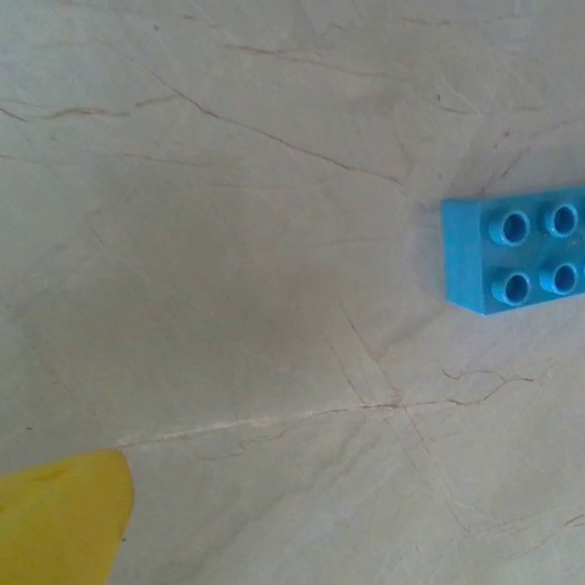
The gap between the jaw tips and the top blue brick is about 3in.
